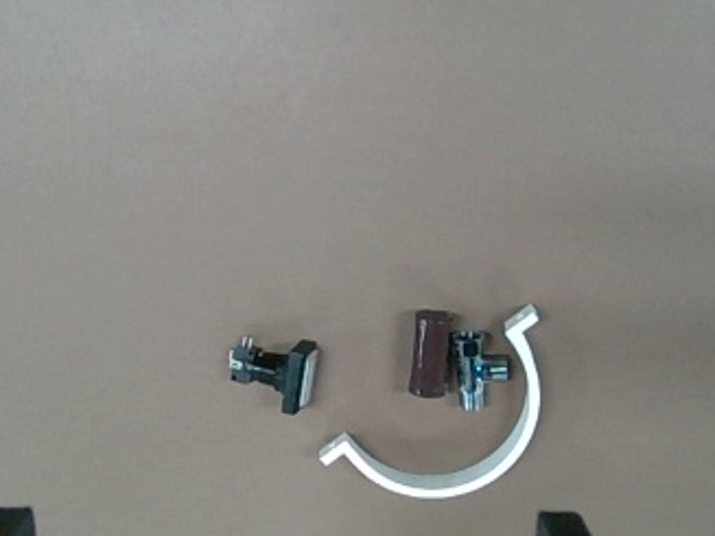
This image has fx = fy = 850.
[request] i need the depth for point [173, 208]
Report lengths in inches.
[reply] 25.3 in
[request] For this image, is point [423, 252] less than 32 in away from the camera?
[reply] Yes
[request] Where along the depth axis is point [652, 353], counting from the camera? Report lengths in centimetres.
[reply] 64.3 cm
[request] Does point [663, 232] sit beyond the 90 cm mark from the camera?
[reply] No
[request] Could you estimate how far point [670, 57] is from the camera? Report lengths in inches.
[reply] 23.5 in
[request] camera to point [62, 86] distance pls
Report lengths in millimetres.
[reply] 628 mm
